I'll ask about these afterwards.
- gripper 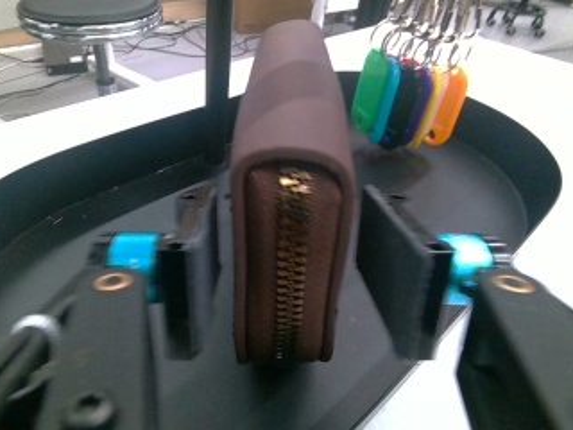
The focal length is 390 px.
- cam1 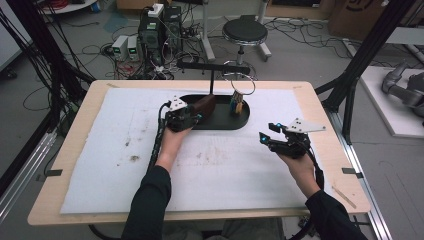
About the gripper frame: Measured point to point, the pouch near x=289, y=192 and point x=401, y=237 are 3 centimetres apart.
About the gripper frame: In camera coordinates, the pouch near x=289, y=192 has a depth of 8 centimetres.
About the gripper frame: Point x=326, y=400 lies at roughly 13 centimetres from the camera.
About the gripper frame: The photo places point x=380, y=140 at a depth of 22 centimetres.
